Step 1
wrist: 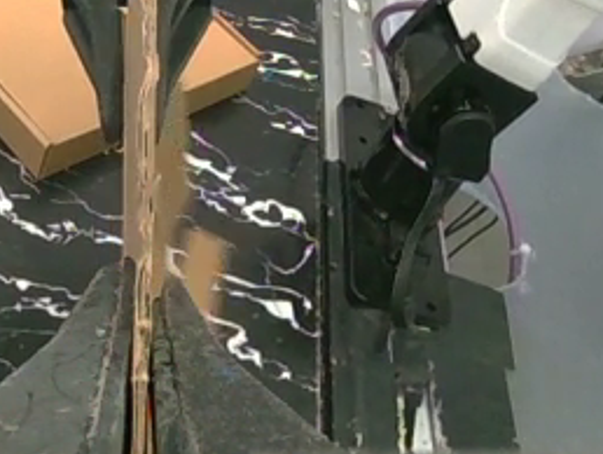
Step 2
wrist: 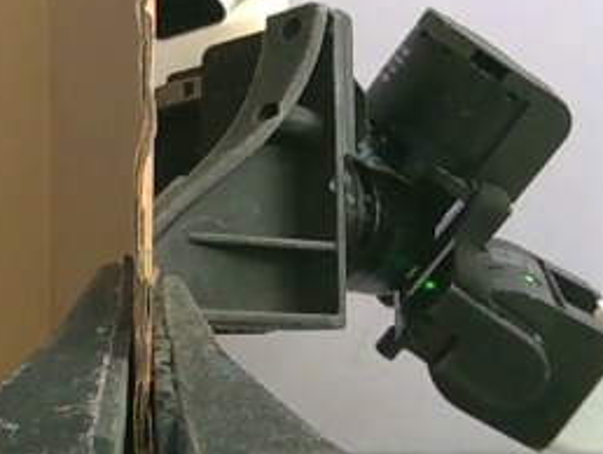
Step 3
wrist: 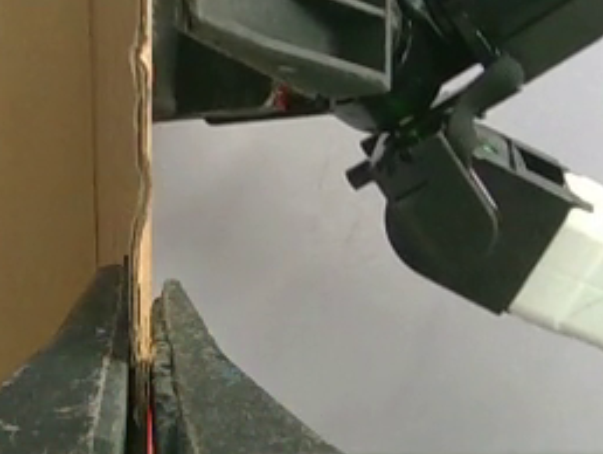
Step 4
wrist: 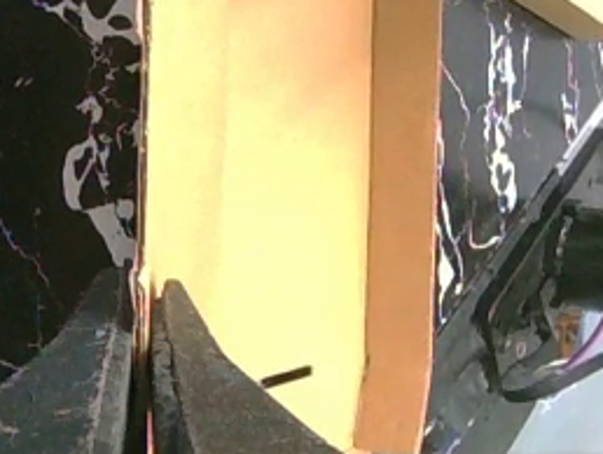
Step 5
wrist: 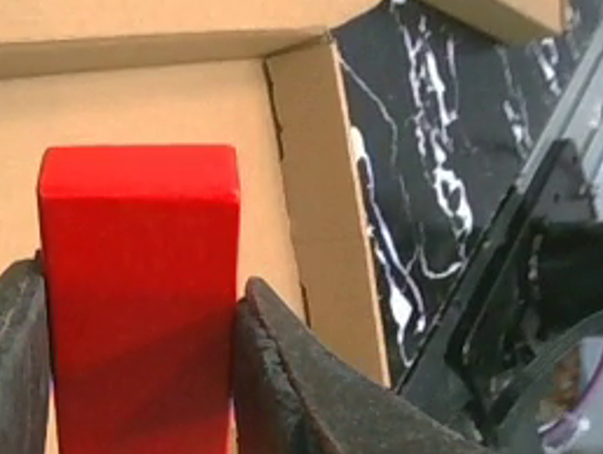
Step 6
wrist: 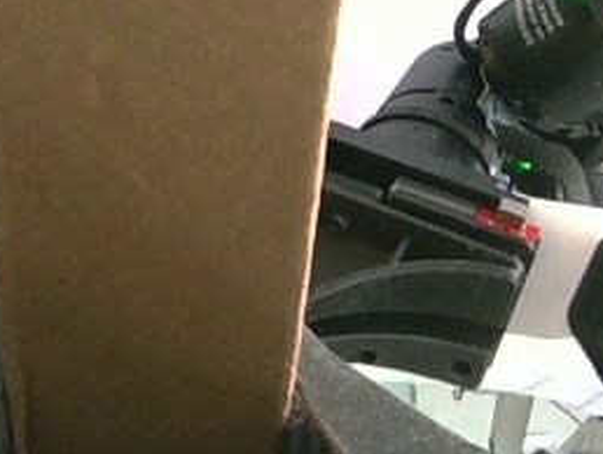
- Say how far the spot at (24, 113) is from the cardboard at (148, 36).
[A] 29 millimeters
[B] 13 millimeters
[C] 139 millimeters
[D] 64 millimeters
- B
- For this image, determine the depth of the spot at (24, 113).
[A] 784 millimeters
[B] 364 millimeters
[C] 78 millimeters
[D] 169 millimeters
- C
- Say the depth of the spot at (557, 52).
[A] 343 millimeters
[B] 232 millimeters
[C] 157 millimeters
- A
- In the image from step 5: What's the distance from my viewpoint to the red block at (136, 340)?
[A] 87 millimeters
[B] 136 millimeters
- B
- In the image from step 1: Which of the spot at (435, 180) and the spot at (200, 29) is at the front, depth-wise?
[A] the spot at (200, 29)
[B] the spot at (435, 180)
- A
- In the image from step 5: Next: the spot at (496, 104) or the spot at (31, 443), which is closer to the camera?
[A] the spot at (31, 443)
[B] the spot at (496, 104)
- A
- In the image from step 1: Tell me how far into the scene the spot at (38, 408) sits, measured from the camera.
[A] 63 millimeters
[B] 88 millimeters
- B
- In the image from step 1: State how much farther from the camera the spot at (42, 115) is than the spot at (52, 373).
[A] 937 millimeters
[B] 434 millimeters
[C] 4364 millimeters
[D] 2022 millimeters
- B
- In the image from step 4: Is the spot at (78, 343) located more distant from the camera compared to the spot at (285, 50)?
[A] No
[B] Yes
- A
